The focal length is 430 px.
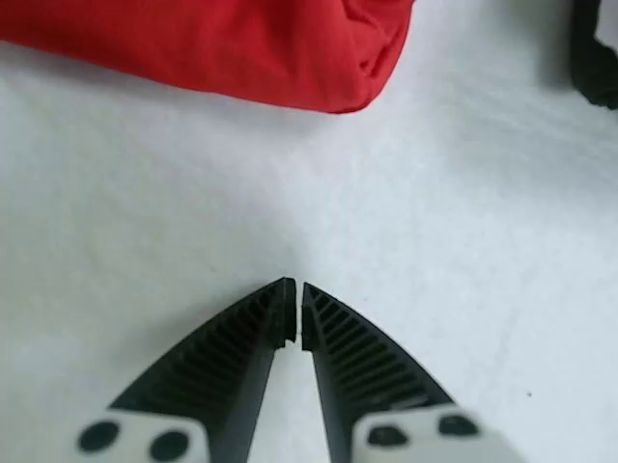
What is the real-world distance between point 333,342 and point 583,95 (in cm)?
9.8

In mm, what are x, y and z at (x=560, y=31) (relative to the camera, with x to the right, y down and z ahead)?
(74, -62, 134)

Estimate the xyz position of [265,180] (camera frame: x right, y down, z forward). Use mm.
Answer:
(-15, -15, 125)

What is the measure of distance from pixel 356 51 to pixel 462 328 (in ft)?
0.285

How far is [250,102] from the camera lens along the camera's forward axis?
0.405ft

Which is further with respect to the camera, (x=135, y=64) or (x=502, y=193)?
(x=502, y=193)

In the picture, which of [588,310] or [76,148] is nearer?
[76,148]

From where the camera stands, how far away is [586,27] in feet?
0.399

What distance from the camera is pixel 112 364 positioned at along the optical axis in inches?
4.80

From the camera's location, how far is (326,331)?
107 millimetres

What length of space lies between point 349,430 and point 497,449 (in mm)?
25

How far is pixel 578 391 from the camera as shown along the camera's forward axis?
0.142 m

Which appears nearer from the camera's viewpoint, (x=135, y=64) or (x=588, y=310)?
(x=135, y=64)

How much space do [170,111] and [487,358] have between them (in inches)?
4.71

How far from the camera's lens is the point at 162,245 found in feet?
0.401

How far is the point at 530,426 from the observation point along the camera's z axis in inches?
5.51

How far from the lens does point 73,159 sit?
0.118m

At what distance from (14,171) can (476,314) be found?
0.453 ft

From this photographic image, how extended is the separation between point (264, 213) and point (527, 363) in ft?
0.313

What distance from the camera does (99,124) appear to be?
0.118m

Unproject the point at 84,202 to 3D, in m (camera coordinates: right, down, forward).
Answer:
(-0.064, -0.008, 0.119)
